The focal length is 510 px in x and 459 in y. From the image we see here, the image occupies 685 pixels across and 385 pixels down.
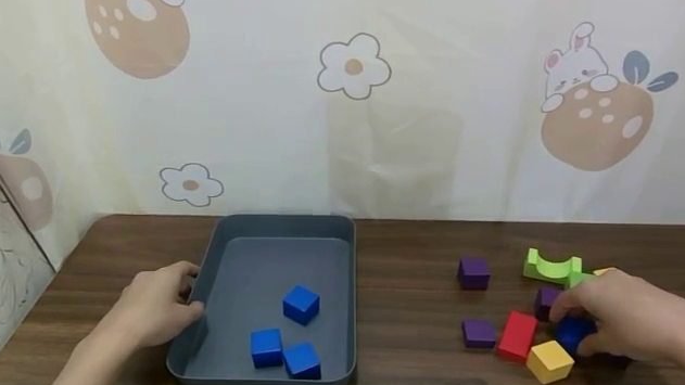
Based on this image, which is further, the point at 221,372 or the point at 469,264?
the point at 469,264

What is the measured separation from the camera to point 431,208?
2.305 ft

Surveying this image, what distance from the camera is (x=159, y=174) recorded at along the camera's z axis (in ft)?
2.272

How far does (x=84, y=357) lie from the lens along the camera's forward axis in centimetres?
41.5

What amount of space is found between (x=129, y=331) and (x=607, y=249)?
0.563 m

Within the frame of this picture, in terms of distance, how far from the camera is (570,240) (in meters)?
0.670

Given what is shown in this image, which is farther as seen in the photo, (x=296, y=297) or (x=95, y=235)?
(x=95, y=235)

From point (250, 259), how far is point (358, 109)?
254 mm

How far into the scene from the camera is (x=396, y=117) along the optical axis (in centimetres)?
63.3

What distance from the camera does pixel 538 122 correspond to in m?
0.639

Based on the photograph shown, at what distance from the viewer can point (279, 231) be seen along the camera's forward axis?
695mm

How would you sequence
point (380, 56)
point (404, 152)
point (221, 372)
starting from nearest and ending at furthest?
point (221, 372)
point (380, 56)
point (404, 152)

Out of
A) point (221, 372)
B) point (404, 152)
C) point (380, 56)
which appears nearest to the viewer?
point (221, 372)

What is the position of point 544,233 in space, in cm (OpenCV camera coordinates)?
(27.7, 6.3, 70.2)

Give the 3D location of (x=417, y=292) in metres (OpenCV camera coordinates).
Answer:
(0.090, 0.135, 0.611)

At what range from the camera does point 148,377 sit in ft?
1.693

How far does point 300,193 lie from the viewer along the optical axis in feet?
2.355

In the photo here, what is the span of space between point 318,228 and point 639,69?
0.437 metres

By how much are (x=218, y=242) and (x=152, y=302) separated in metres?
0.211

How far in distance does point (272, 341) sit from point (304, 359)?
4.2cm

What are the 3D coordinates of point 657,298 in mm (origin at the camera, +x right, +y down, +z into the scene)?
(254, 95, 414)

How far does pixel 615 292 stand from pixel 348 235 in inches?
12.98
